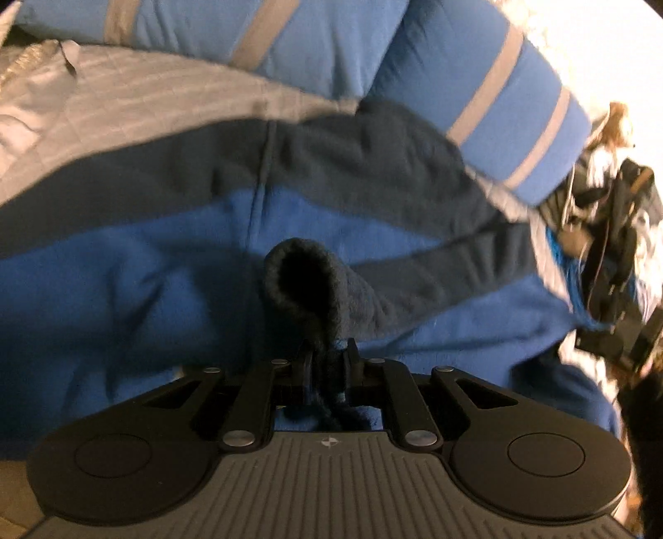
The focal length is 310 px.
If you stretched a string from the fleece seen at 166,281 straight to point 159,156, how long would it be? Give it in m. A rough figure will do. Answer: Roughly 0.12 m.
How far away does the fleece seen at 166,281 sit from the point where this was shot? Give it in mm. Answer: About 150 mm from the camera.
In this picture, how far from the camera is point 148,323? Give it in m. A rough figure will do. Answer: It's roughly 0.13 m from the lens.
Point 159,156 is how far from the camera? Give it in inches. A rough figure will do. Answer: Its depth is about 8 in.
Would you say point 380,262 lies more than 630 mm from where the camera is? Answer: No
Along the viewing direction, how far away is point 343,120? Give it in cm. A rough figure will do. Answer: Point 343,120 sits about 28 cm away.
